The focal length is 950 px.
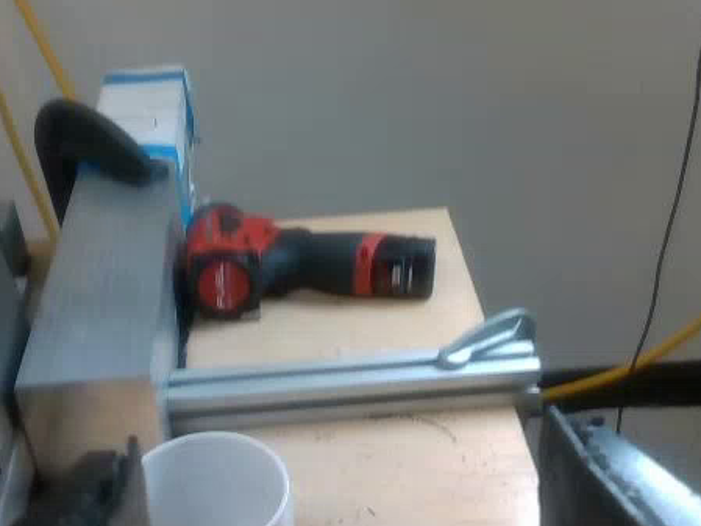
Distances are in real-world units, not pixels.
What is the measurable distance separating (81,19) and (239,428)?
0.802 meters

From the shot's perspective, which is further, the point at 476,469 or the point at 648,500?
the point at 476,469

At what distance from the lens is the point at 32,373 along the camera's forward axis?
54.9cm

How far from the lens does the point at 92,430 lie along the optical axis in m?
0.559

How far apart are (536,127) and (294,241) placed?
0.742 meters

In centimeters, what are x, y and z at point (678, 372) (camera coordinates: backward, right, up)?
(-179.2, 60.9, -20.4)

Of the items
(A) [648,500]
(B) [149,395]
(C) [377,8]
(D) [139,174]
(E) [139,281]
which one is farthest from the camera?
(C) [377,8]

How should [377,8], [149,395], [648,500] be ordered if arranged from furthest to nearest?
[377,8]
[149,395]
[648,500]

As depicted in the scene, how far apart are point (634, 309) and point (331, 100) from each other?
2.077ft

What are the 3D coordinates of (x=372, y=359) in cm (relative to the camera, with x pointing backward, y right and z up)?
(-62.9, 1.5, -6.4)

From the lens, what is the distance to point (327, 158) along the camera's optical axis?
1.384 metres

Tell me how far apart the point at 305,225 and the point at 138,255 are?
0.225 m

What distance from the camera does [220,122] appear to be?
4.392 feet

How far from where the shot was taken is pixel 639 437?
5.861 feet

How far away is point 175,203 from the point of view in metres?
0.738

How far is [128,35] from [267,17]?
0.599 feet

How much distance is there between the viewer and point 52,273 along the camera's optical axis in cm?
64.2

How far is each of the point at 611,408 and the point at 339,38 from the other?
927mm

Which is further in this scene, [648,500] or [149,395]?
[149,395]

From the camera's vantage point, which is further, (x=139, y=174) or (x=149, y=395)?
(x=139, y=174)

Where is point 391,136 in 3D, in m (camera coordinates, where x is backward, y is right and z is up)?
(-1.377, 0.058, 0.181)

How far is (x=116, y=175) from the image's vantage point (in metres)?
0.762

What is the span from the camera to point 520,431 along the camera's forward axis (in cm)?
61.0
